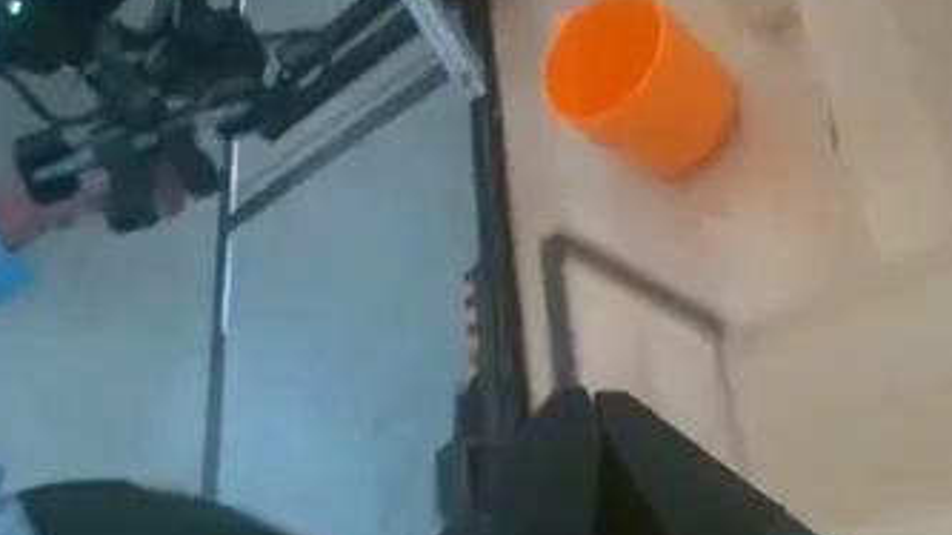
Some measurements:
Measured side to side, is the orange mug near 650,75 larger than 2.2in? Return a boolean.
True
